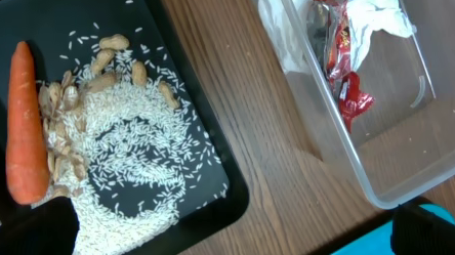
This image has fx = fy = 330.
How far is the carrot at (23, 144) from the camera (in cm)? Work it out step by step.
Real size ≈ 12.6 cm
Endpoints: (14, 53), (30, 203)
Size in pixels = √((30 - 14)² + (203 - 53)²) = 151 px
Distance from the camera = focal length · real size / size in pixels = 330 · 12.6 / 151 = 27.5 cm
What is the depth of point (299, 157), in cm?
35.5
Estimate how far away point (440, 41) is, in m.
0.357
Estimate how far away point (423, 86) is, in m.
0.388
